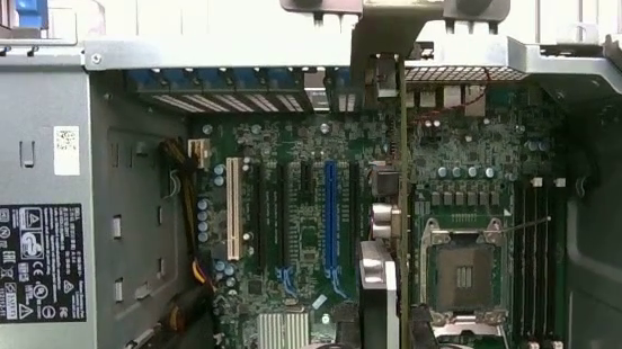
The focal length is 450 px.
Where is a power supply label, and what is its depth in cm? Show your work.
Pixel: (40, 262)
Edges: (42, 204), (42, 322)
Size in pixels = 322 - 204 = 118 px
Real size ≈ 6.3 cm
Distance from the camera = focal length · real size / size in pixels = 450 · 6.3 / 118 = 24.0 cm
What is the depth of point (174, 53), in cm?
22.8
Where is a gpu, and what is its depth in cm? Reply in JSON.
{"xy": [381, 301], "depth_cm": 13.1}
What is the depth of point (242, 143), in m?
0.372
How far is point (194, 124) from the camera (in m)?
0.376
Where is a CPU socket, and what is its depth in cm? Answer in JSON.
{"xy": [460, 278], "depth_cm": 38.3}
